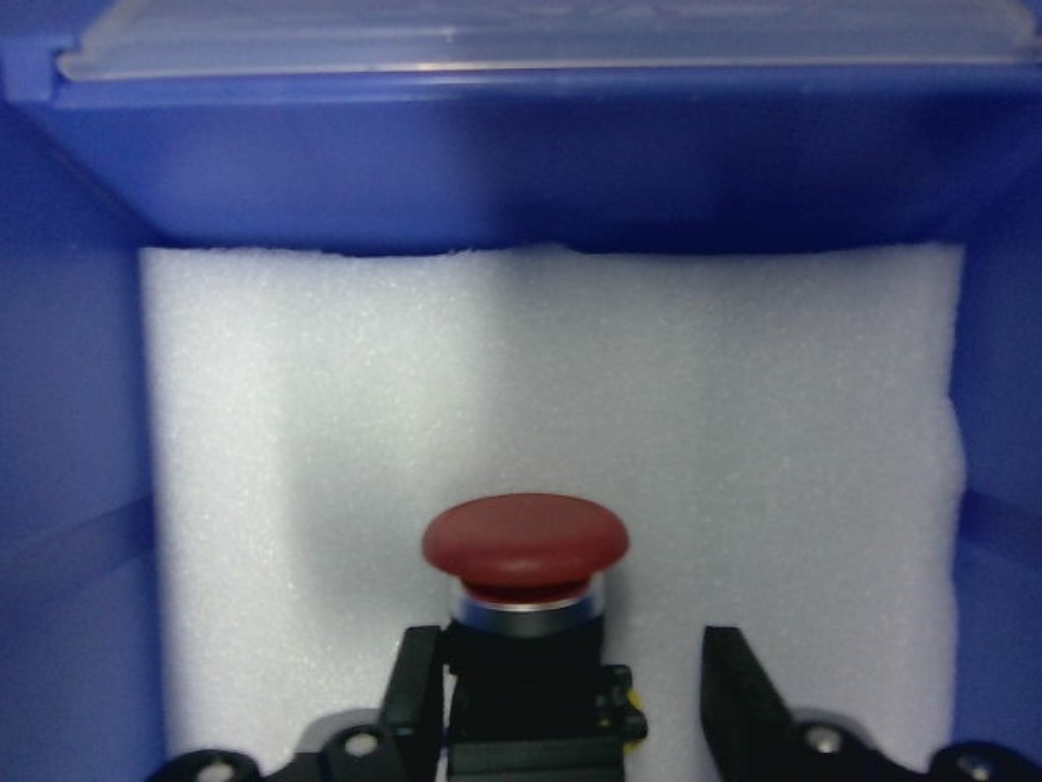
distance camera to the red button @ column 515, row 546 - 15 cm
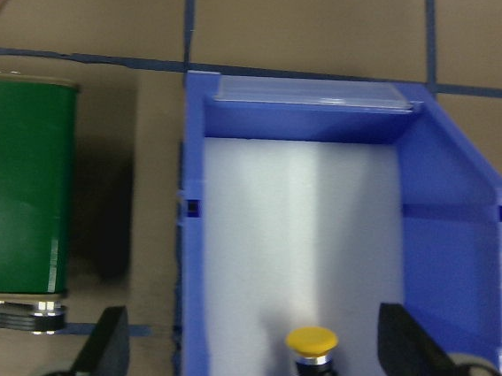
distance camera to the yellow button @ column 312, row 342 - 31 cm
